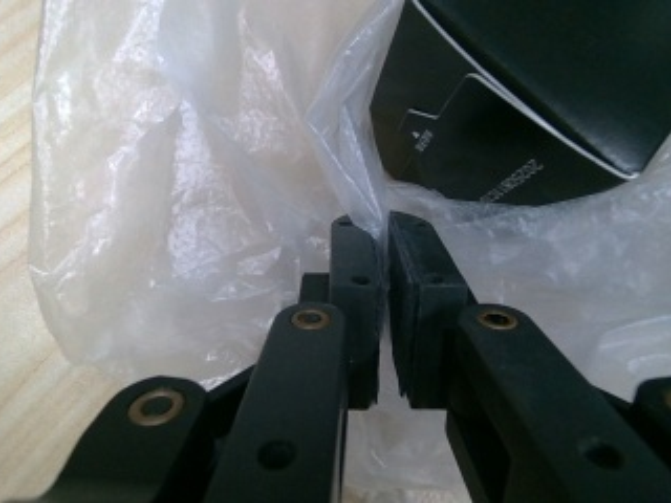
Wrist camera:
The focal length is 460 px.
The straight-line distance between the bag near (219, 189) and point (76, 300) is 4.2 cm.
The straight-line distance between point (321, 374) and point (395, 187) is 7.2 cm.
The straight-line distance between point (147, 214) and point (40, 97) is 4.5 cm.
